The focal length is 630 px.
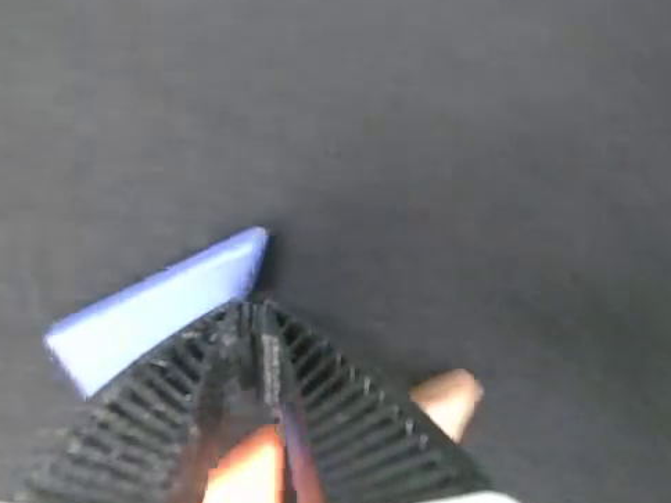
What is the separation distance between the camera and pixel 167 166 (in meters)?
0.118

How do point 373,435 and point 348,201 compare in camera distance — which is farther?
point 348,201

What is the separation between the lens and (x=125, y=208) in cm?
12.0

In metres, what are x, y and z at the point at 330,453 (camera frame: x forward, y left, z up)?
(0.089, 0.001, -0.028)

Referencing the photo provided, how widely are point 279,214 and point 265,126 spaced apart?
17 millimetres

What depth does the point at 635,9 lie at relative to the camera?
0.373ft

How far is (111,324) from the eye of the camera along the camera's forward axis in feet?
0.378

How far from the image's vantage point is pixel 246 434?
0.137 meters

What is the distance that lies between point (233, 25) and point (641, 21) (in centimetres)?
7.2

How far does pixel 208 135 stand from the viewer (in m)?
0.116

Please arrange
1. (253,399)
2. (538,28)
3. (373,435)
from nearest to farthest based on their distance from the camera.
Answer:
1. (373,435)
2. (538,28)
3. (253,399)

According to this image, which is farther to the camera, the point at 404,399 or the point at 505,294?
the point at 505,294

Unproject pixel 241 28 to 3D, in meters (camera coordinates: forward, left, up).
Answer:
(0.111, 0.017, 0.040)

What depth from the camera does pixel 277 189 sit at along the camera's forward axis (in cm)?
12.0

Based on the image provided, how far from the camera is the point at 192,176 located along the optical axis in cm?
11.9

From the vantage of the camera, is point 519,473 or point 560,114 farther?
point 519,473

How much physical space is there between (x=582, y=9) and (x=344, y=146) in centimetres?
4.7

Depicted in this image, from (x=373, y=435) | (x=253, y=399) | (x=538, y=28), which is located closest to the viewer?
(x=373, y=435)

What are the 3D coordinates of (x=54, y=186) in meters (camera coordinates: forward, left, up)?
(0.118, 0.054, 0.013)

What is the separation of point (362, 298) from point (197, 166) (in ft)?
0.138

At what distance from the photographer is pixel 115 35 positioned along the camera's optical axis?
110 mm

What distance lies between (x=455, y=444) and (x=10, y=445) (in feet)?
0.326
